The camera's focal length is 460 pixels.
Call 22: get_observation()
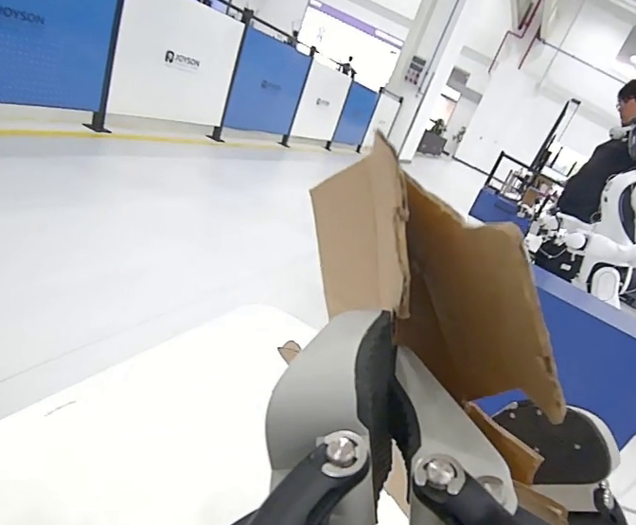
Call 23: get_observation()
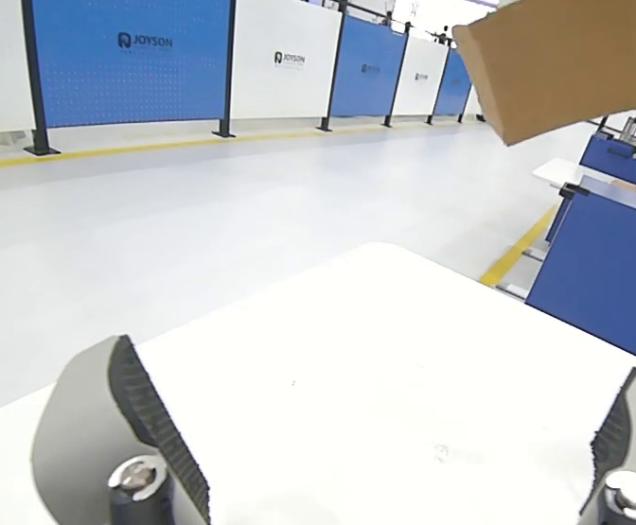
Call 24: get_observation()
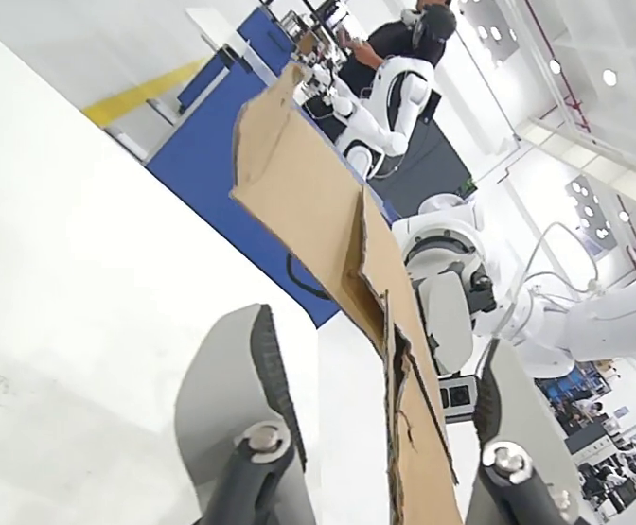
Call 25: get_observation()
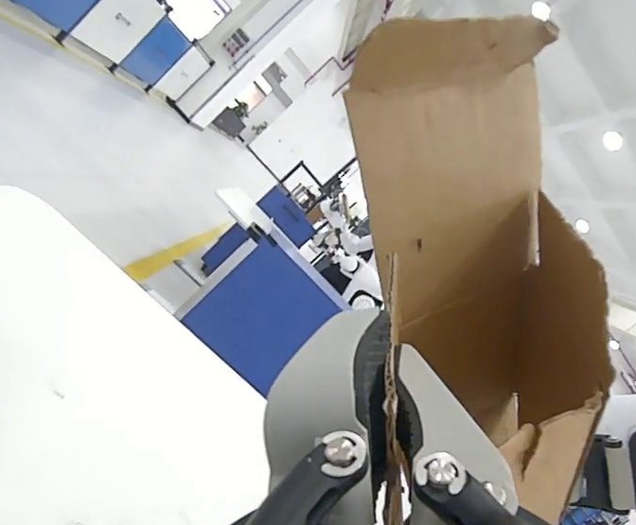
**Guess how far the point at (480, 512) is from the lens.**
0.07 metres

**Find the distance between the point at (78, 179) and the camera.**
2.76 metres

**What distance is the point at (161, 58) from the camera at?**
5.83 metres

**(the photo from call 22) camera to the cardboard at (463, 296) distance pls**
0.13 metres

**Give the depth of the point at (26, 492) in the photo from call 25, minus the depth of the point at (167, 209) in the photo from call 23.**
-2.08 metres

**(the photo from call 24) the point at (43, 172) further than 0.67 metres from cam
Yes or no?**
no

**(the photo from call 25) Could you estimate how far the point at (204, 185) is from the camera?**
5.31 metres

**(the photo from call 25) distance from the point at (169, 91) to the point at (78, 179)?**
3.91 metres

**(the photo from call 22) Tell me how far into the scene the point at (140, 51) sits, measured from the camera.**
3.48 metres

